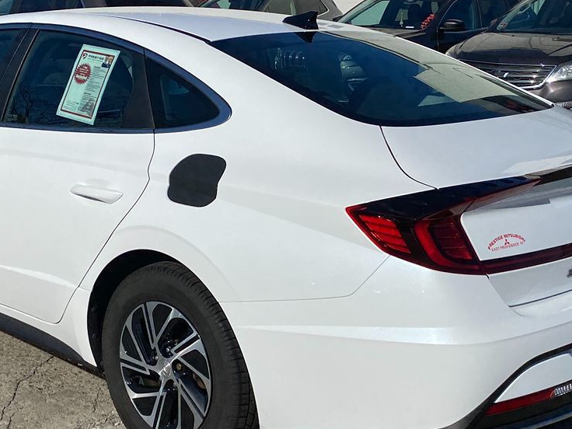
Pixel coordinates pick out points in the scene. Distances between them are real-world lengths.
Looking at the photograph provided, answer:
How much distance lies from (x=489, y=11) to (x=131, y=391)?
1091 centimetres

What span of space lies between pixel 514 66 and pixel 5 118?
20.8 ft

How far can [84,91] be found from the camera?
389cm

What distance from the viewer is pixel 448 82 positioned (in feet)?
13.3

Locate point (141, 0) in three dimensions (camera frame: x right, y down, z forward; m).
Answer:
(-1.77, -2.63, 12.20)

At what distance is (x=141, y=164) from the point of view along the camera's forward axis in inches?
138

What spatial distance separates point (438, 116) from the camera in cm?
357

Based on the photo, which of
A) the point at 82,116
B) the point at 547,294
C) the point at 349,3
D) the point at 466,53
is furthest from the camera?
the point at 349,3

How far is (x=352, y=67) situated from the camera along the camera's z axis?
384cm

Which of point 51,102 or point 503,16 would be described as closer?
point 51,102

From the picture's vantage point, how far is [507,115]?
378cm

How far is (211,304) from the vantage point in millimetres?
3251

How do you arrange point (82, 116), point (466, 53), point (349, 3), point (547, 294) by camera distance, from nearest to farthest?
point (547, 294), point (82, 116), point (466, 53), point (349, 3)

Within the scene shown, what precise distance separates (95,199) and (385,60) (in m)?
1.30

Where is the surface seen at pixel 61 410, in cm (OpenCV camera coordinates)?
(-91, 79, 402)

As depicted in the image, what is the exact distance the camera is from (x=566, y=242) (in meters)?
3.20

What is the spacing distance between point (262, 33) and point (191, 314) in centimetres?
125

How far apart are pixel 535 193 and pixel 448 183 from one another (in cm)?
31

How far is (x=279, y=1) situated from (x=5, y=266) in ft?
39.9

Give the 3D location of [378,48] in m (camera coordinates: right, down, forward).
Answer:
(0.38, -0.69, 4.17)

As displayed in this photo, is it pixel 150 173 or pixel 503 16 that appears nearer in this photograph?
pixel 150 173

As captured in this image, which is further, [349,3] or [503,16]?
[349,3]

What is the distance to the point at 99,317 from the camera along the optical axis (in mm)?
3734
